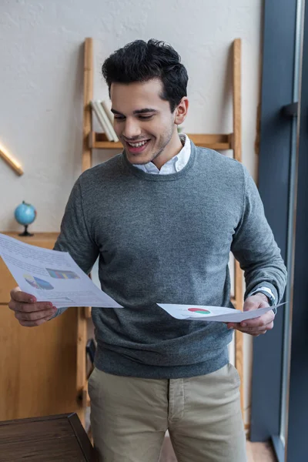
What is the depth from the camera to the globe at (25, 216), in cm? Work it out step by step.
Opposite edges: (27, 203), (21, 236)
Actual size across the line of sight ≈ 16.0 cm
Size in pixels = √((27 − 21)² + (236 − 203)²) = 34 px
Focal length ≈ 560 px
Depth = focal length × actual size ÷ size in pixels = 560 × 16.0 ÷ 34 = 263.5 cm
